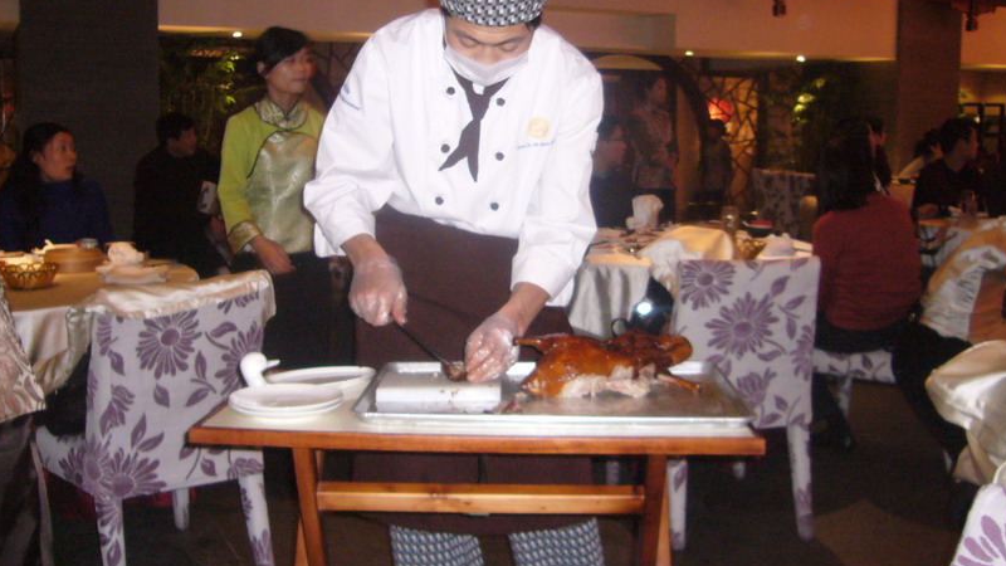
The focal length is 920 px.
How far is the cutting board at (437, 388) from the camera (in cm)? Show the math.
Edges: (374, 387), (503, 389)
Actual size ≈ 20.0 cm
Size in pixels = √((503 - 374)² + (389 - 387)²) = 129 px
Distance = focal length × actual size / size in pixels = 920 × 20.0 / 129 = 142.6 cm
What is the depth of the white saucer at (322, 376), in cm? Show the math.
Edges: (265, 378), (374, 374)
Actual size ≈ 19.1 cm
Size in pixels = √((374 - 265)² + (378 - 374)²) = 109 px
Distance = focal length × actual size / size in pixels = 920 × 19.1 / 109 = 161.2 cm
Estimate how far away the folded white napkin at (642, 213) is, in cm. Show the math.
Edges: (626, 219), (659, 219)
Actual size ≈ 19.2 cm
Size in pixels = 659 - 626 = 33 px
Distance = focal length × actual size / size in pixels = 920 × 19.2 / 33 = 535.3 cm
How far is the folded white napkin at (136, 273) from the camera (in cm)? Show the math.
Edges: (100, 276), (167, 274)
Actual size ≈ 25.7 cm
Size in pixels = √((167 - 100)² + (276 - 274)²) = 67 px
Distance = focal length × actual size / size in pixels = 920 × 25.7 / 67 = 352.9 cm
